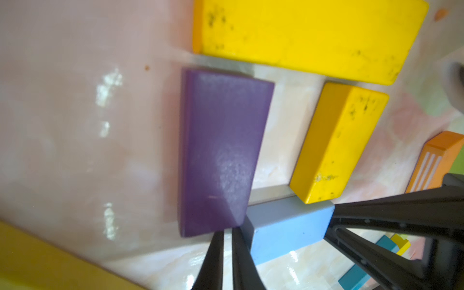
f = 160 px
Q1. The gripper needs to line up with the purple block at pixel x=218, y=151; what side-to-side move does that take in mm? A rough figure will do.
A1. 4 mm to the left.

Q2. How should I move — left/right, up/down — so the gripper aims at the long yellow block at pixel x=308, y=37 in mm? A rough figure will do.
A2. 24 mm to the right; 92 mm up.

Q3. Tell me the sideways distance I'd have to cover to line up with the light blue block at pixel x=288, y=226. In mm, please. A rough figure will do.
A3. 32 mm to the right.

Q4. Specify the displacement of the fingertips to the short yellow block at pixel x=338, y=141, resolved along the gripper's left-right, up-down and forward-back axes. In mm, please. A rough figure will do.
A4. 52 mm to the right; 54 mm up; 7 mm forward.

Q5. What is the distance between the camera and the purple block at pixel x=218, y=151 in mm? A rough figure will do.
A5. 55 mm.

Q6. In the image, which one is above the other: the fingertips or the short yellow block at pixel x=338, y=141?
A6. The short yellow block at pixel x=338, y=141.

